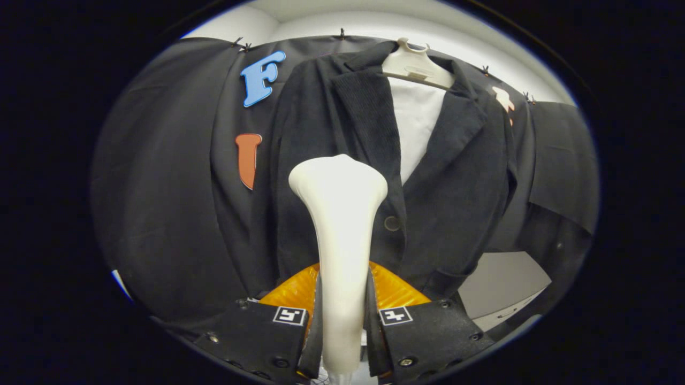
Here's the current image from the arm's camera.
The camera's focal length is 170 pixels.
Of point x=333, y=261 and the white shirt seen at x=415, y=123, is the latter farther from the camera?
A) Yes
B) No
A)
